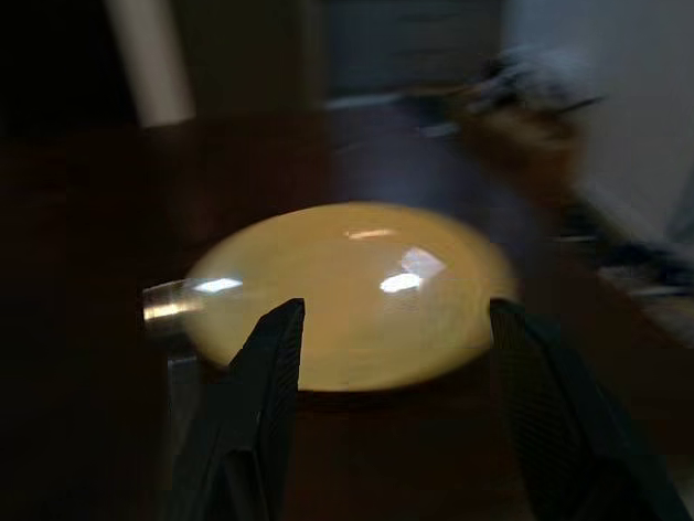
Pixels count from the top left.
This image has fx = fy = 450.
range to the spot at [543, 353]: 81 mm.
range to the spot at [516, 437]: 90 mm.
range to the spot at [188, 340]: 250 mm.
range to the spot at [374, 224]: 356 mm.
